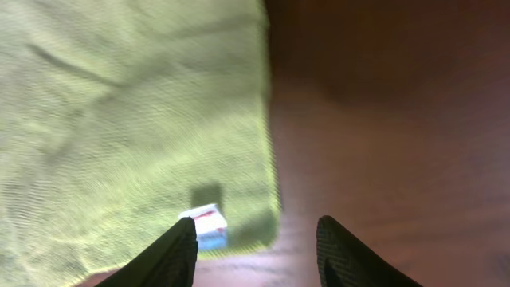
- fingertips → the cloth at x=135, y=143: 10.4 cm
